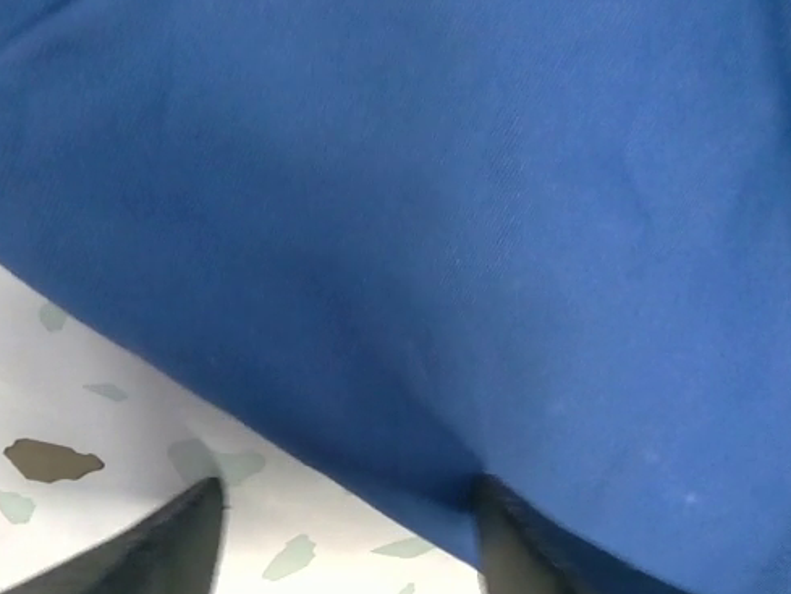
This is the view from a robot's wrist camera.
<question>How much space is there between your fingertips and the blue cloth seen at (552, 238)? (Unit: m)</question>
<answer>0.071 meters</answer>
